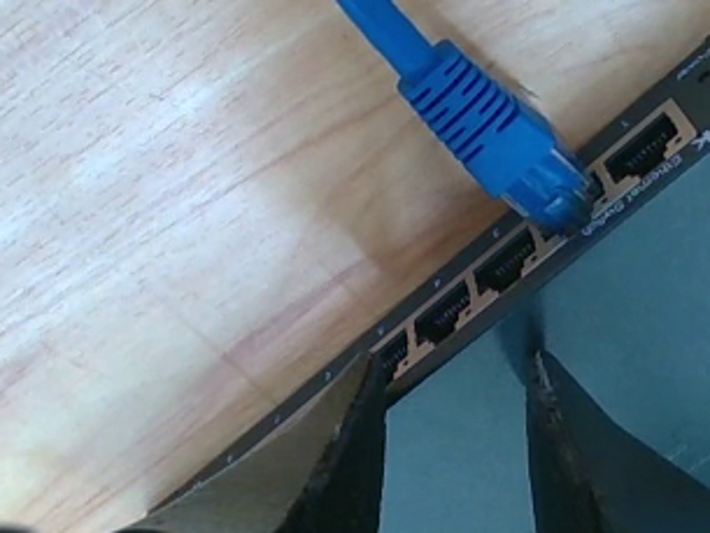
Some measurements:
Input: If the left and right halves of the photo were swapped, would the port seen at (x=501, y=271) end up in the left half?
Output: yes
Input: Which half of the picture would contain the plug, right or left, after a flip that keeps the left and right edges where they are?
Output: right
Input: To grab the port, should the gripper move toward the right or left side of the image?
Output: right
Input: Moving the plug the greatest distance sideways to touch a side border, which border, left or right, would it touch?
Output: left
